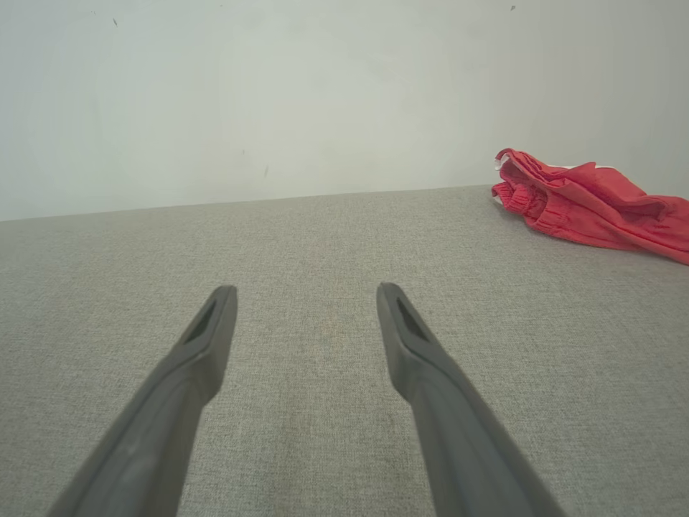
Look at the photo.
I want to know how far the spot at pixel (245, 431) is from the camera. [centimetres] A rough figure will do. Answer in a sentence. Relative to the camera, the spot at pixel (245, 431) sits at a depth of 18 cm.
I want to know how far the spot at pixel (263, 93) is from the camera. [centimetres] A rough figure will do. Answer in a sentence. Relative to the camera, the spot at pixel (263, 93) sits at a depth of 56 cm.
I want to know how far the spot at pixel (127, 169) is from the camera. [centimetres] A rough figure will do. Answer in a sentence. Relative to the camera, the spot at pixel (127, 169) sits at a depth of 61 cm.
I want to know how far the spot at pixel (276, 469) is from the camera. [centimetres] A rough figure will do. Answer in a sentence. Relative to the camera, the spot at pixel (276, 469) sits at a depth of 16 cm.
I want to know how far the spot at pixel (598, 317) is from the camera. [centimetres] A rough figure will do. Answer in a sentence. Relative to the camera, the spot at pixel (598, 317) sits at a depth of 24 cm.
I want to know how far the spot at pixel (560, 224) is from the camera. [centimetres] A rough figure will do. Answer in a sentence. Relative to the camera, the spot at pixel (560, 224) sits at a depth of 32 cm.
